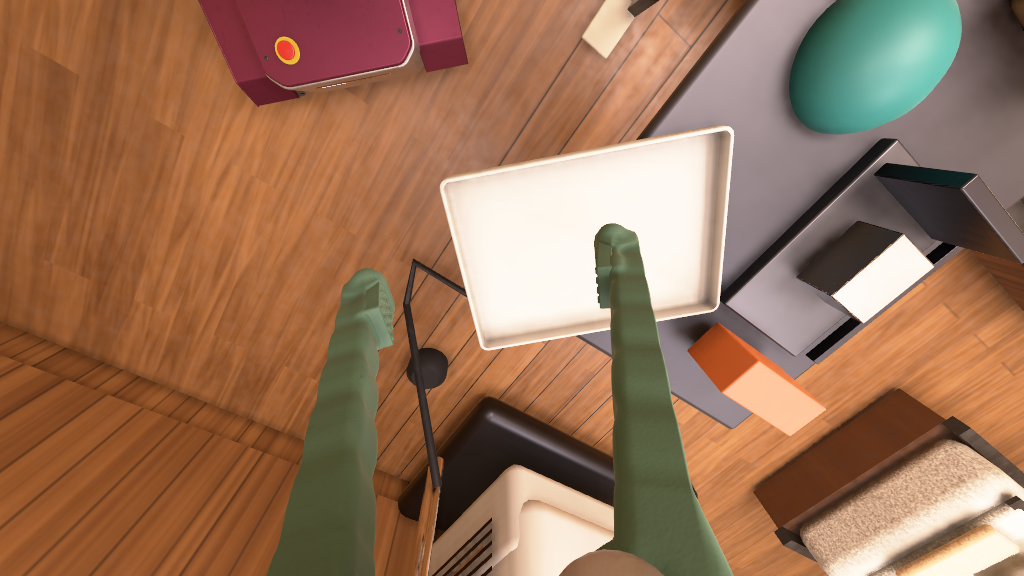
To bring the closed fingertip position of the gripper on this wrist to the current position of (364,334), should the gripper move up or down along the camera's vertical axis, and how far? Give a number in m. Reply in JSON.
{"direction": "down", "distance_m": 0.025}

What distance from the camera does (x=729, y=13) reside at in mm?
965

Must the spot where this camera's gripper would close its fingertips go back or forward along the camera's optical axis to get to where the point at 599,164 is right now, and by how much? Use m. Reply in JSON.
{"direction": "forward", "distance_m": 0.189}

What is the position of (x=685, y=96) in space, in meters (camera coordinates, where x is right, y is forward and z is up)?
(0.164, 0.342, 0.181)

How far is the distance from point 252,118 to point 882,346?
2398 mm

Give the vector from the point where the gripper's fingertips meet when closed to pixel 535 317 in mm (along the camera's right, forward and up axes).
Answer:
(38, 262, -44)

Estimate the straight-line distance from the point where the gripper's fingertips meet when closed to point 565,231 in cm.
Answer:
23.3

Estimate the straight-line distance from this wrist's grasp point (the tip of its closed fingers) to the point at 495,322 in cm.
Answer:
26.7

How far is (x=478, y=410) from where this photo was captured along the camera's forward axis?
1355 mm

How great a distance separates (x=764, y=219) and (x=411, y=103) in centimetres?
95.0

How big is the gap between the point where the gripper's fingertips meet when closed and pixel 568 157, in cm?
20.9

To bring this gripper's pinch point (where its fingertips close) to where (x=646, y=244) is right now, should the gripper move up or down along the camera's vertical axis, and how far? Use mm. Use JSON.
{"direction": "up", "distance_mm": 39}

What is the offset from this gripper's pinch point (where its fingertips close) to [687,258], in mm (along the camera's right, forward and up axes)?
(208, 237, 24)

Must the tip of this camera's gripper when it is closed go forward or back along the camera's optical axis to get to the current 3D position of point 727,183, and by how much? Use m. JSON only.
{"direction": "forward", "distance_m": 0.182}

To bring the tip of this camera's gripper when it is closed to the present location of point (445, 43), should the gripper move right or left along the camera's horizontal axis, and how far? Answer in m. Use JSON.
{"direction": "left", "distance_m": 0.138}

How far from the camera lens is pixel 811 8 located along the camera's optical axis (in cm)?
31.7

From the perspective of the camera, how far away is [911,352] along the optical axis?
1.498 m

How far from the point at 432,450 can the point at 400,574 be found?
0.748 m

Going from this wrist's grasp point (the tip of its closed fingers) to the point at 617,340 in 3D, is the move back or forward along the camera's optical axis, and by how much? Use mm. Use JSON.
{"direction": "back", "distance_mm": 77}

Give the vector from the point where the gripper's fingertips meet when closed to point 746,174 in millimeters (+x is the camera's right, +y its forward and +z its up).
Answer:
(253, 204, 109)
